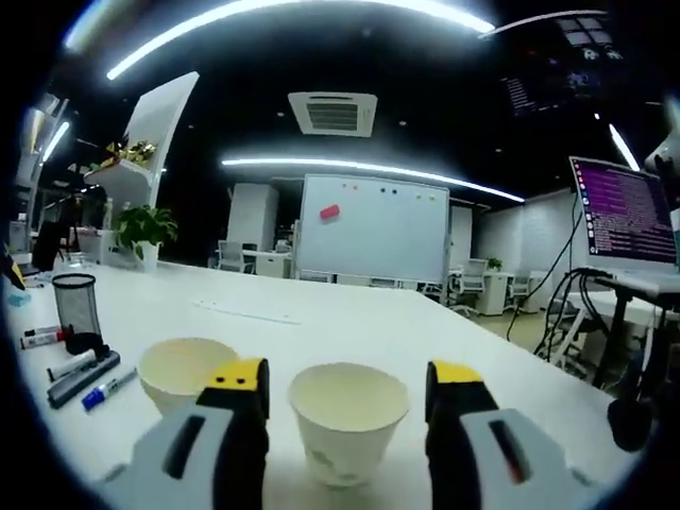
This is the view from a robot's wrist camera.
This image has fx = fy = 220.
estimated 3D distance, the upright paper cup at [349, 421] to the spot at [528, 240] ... 538 cm
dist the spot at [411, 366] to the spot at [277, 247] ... 550 cm
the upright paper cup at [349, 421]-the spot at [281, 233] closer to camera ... the upright paper cup at [349, 421]
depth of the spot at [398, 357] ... 34 cm
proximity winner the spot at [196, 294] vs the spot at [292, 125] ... the spot at [196, 294]
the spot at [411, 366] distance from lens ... 31 cm
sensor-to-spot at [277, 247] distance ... 545 cm
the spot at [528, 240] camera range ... 376 cm
